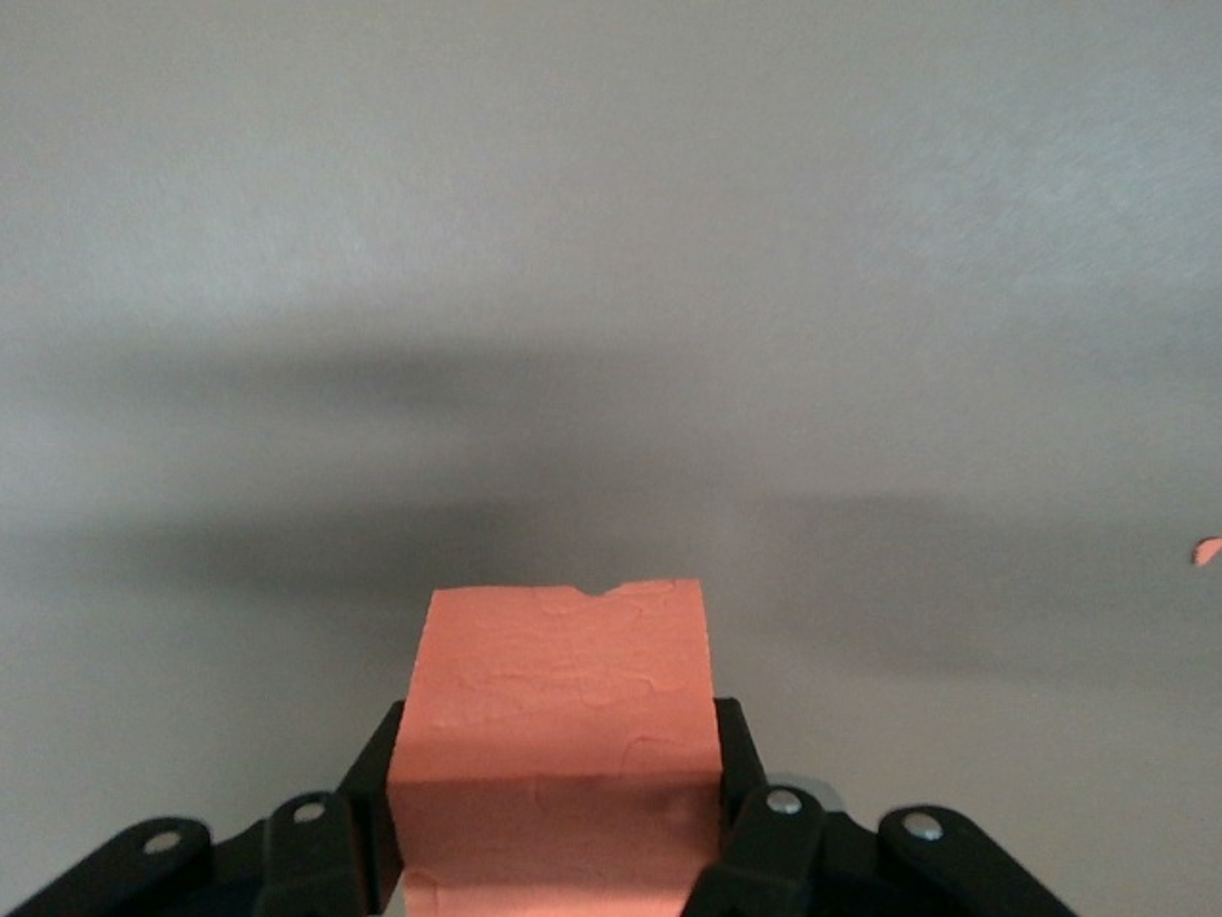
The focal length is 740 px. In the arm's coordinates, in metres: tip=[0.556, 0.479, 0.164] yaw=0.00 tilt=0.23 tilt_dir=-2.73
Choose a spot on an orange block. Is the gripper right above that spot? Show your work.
Orange block: at (558, 763)
Spot straight below the gripper: (567, 730)
Gap right in the picture ≈ 0.009 m
Gap up in the picture ≈ 0.019 m (as if seen from straight overhead; perspective puts the point's pixel below the landing spot)
Picture right, in the arm's axes = (cos(yaw), sin(yaw)) = (cos(0.00), sin(0.00)) = (1.000, 0.000)
Picture up, in the arm's axes = (-sin(yaw), cos(yaw)) = (0.000, 1.000)
Move = gap right × picture right + gap up × picture up = 0.009 × (1.000, 0.000) + 0.019 × (0.000, 1.000) = (0.009, 0.019) m
New position = tip + move = (0.556, 0.479) + (0.009, 0.019) = (0.565, 0.498) m
Distance to move = √(0.009² + 0.019²) = 0.021 m
Lined up (within 0.02 m)? 0.021 ≥ 0.02, so no
